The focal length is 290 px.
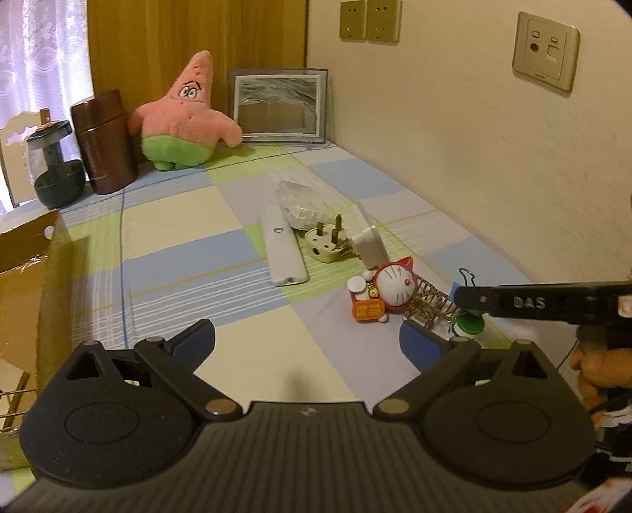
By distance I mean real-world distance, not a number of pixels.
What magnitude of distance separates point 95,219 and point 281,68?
1.573ft

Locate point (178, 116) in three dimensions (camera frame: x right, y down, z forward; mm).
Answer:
(-233, -242, 457)

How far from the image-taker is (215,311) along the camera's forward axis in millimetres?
281

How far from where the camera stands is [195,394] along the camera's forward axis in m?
0.064

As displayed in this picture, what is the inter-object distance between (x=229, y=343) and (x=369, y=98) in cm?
48.4

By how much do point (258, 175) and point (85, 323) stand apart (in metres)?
0.373

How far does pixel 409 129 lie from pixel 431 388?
46.8 centimetres

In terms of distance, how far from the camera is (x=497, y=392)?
0.056m

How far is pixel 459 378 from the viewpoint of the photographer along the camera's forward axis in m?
0.072

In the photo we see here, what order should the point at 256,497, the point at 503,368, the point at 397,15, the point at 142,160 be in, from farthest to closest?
the point at 142,160 → the point at 397,15 → the point at 503,368 → the point at 256,497

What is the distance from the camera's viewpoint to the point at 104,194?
18.45 inches

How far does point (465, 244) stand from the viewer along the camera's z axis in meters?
0.375

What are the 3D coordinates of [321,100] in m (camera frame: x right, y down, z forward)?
(0.030, -0.321, 0.573)

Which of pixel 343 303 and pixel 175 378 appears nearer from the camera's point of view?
pixel 175 378

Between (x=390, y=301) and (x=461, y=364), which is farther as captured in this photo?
(x=390, y=301)

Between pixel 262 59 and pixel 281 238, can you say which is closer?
pixel 281 238

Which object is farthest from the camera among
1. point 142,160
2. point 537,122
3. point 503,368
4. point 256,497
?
point 142,160

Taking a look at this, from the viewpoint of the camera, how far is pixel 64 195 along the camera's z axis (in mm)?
423

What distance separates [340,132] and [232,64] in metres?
0.293

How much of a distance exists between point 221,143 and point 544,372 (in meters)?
0.677

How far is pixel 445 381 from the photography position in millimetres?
68

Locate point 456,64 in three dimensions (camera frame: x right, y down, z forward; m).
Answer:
(0.209, -0.262, 0.314)

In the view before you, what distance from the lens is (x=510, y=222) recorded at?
1.086ft
